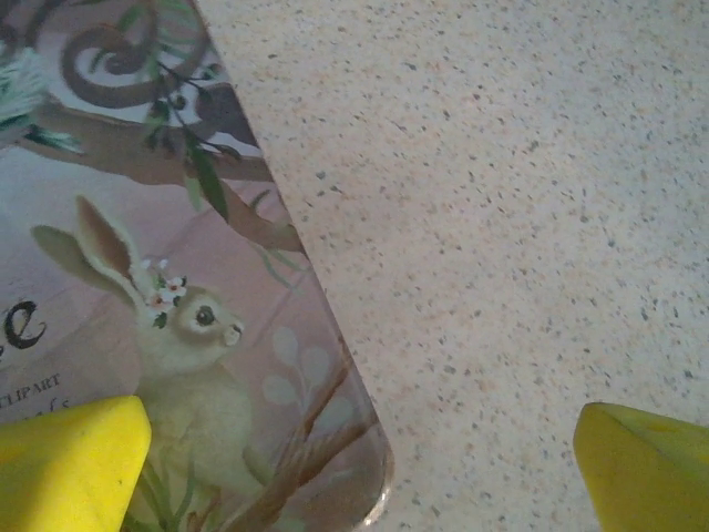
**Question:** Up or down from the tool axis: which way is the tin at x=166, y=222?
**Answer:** Shift up.

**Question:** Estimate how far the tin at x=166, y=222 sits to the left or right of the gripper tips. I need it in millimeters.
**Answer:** 48 mm to the left, roughly.

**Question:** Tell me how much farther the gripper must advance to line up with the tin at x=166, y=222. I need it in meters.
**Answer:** Something like 0.030 m.

